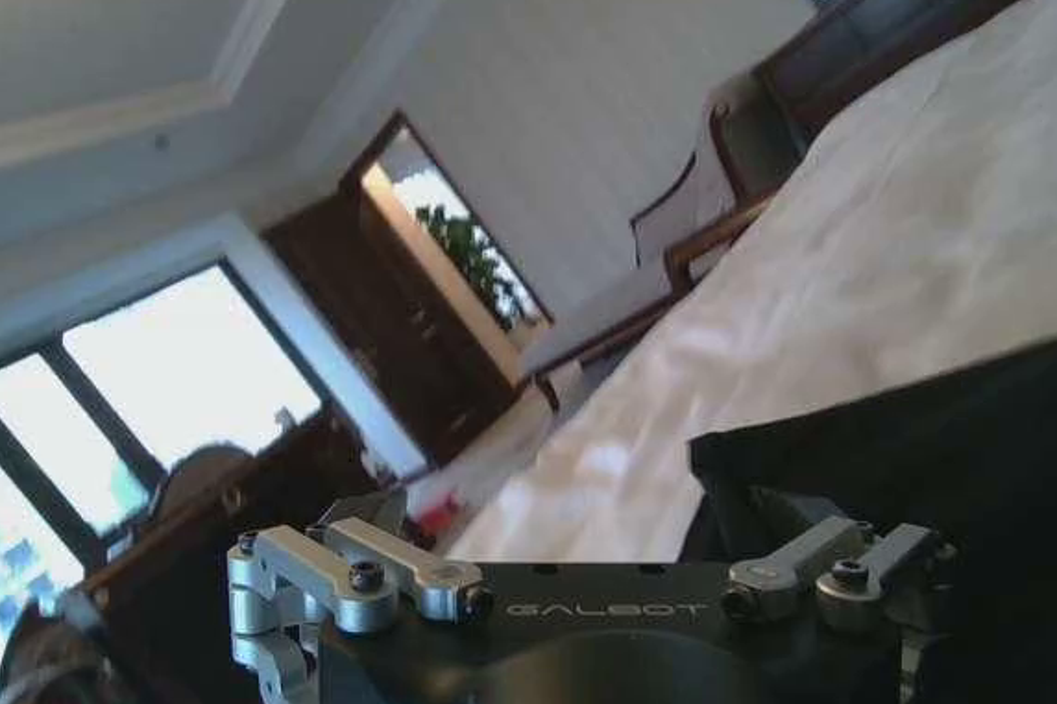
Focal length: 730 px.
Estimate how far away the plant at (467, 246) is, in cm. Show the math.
True size ~ 95.0 cm
Endpoints: (437, 207), (518, 313)
Size in pixels = sqrt((518 - 437)**2 + (313 - 207)**2) = 133 px
Depth = focal length * true size / size in pixels = 730 * 95.0 / 133 = 521.4 cm
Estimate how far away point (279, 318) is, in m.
4.946
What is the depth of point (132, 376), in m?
4.273
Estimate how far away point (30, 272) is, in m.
3.851
